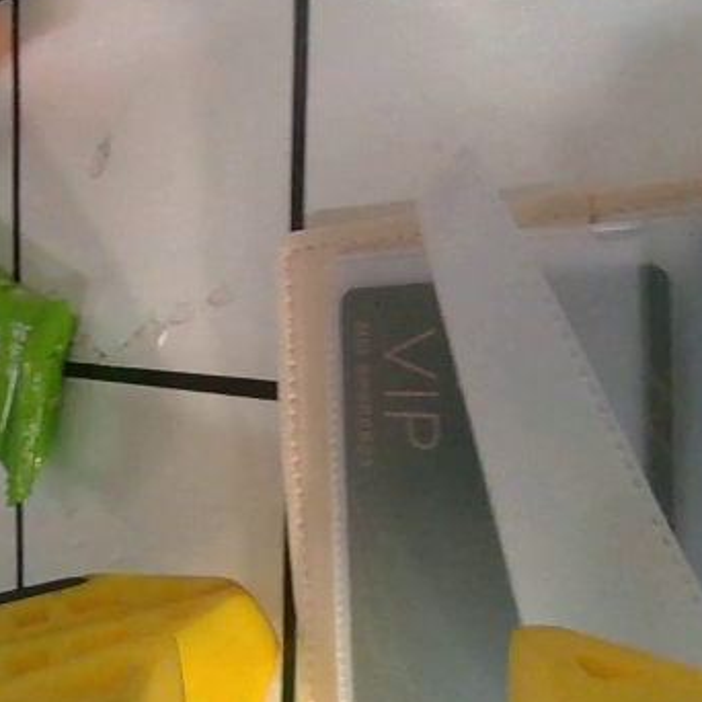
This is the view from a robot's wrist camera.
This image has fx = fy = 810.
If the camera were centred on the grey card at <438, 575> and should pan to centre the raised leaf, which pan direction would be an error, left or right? Left.
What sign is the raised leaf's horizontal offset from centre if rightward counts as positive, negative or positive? Positive.
